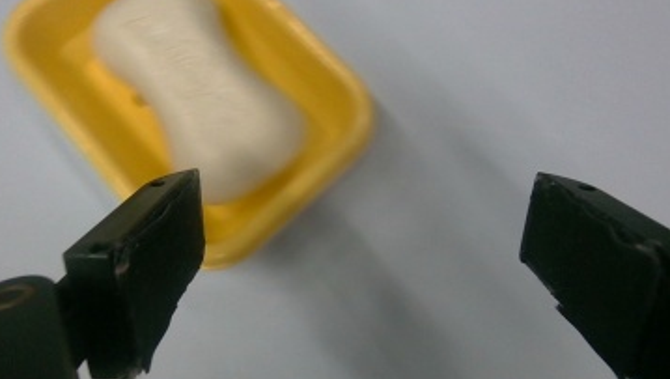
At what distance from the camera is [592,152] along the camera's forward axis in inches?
7.48

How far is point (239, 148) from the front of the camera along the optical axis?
0.450ft

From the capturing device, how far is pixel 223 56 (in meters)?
0.144

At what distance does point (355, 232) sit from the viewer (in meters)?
0.175

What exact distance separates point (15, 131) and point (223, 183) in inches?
4.35

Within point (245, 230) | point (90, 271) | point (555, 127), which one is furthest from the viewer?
point (555, 127)

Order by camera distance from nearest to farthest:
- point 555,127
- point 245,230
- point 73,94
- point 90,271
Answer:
point 90,271 < point 245,230 < point 73,94 < point 555,127

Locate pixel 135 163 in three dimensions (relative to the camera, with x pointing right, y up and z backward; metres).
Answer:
(-0.079, 0.010, -0.157)

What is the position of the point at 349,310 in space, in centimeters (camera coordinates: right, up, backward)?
(0.6, -5.0, -16.8)

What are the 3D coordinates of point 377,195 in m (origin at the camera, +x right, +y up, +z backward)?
(0.019, -0.002, -0.179)

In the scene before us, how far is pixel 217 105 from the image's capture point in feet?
0.453

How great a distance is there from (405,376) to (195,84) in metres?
0.138

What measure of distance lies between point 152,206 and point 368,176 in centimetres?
11.6

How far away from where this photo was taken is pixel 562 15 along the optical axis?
0.668 ft

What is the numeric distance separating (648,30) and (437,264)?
0.162 metres

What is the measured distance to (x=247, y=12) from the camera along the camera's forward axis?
163 millimetres

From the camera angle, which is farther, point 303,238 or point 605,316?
point 303,238

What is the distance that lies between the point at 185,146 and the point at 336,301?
0.086 meters

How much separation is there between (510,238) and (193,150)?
136mm

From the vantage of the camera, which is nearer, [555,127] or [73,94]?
[73,94]

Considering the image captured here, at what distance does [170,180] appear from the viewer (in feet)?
0.284

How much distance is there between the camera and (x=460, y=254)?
176 millimetres
